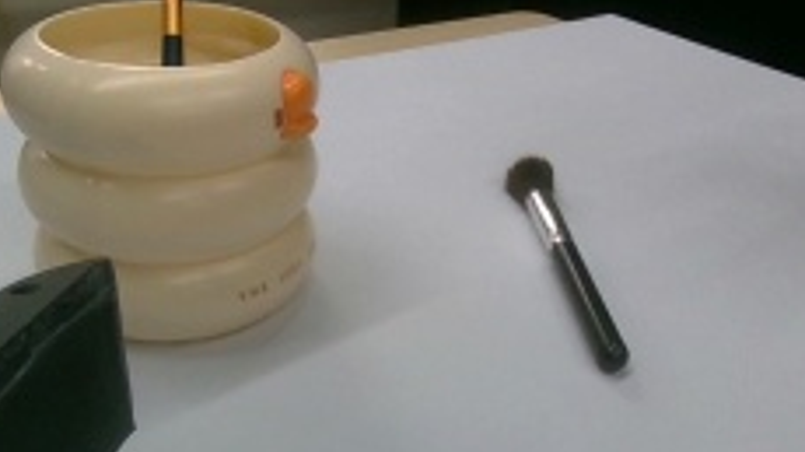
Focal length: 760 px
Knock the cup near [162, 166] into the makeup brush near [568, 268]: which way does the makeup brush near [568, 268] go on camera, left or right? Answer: Right.
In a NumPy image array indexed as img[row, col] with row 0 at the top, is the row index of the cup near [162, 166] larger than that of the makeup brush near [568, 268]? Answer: No.
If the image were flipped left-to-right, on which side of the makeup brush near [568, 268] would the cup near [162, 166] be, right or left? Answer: Right.
